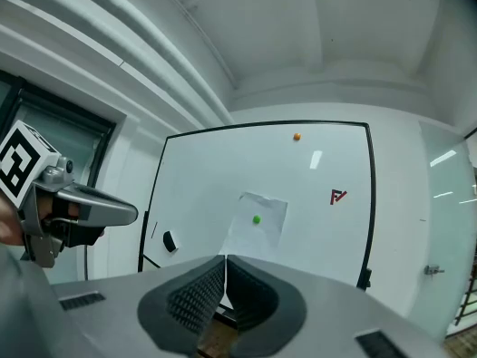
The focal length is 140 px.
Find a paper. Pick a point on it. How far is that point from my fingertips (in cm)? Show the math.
Where the fingertips would meet: pixel (216, 249), depth ≈ 10.7 cm
Paper: pixel (248, 239), depth ≈ 53.8 cm
Forward = object depth - fingertip depth = 53.8 - 10.7 = 43.1 cm
Right of the fingertips ≈ 10.3 cm
Down from the fingertips ≈ 17.3 cm
Distance = sqrt(forward^2 + right^2 + down^2) = sqrt(43.1^2 + 10.3^2 + 17.3^2) = 47.6 cm
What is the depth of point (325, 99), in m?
1.24
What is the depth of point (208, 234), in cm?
62.9
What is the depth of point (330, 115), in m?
1.11
